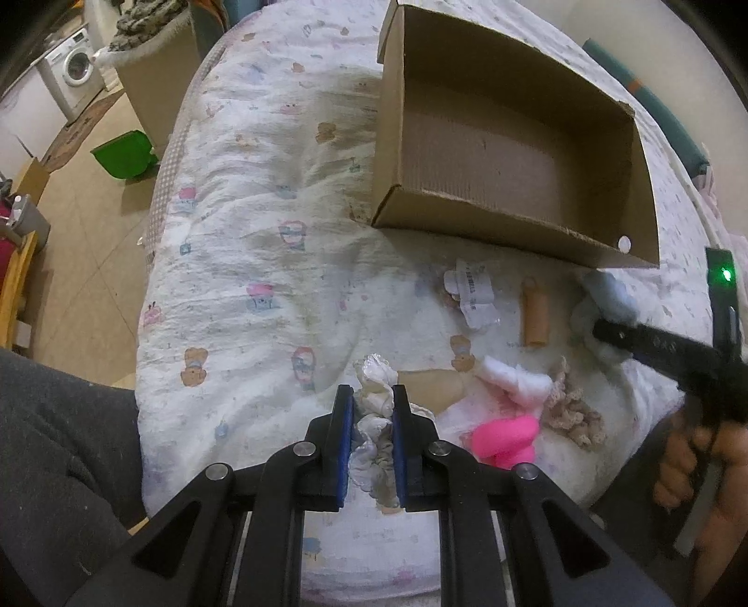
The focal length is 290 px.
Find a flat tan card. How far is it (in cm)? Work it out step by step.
Location: (434, 387)
Opposite edges: (436, 369), (436, 415)
Apparent span = 415 - 369 = 46 px
Real span ≈ 3.1 cm
Depth = focal length · real span / apparent span = 290 · 3.1 / 46 = 19.5 cm
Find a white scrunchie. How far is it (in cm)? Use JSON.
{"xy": [374, 401], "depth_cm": 10.9}
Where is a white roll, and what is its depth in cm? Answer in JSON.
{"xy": [514, 382], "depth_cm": 17.4}
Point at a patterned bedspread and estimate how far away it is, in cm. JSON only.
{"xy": [262, 261], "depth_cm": 19.5}
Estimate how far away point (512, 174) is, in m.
0.243
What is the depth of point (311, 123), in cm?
23.8
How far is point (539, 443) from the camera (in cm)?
17.6
